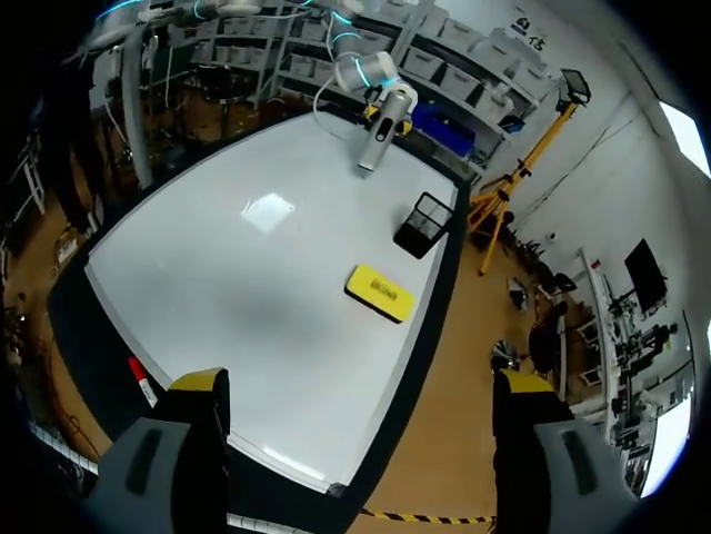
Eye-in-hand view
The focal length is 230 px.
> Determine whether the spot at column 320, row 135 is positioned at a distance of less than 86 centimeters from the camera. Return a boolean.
true
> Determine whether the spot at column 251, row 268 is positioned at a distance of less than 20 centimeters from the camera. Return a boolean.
false
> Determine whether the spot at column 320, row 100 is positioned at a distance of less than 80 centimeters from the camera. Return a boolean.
false
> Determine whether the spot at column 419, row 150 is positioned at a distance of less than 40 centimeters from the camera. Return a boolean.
false
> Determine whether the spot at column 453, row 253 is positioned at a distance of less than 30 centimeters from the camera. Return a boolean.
false
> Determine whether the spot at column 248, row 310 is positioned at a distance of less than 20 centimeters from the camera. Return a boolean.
false
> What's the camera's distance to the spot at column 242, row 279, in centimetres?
The camera is separated from the spot at column 242, row 279 by 31.9 centimeters.
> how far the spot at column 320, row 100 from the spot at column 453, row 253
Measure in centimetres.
Measured in 3D, the distance from the spot at column 320, row 100 to the spot at column 453, row 253 is 221.1 centimeters.
